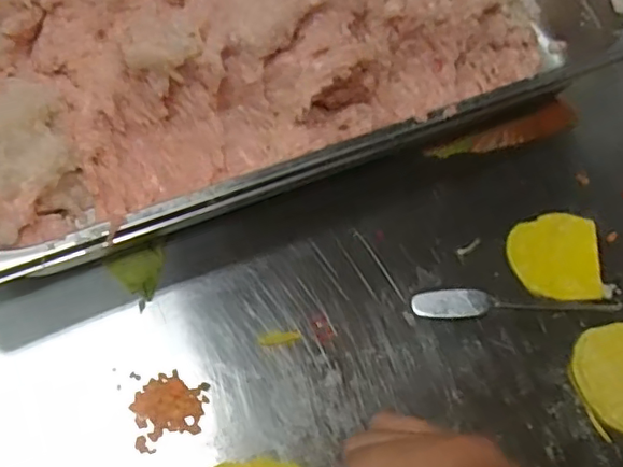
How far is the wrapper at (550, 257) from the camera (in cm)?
42.9
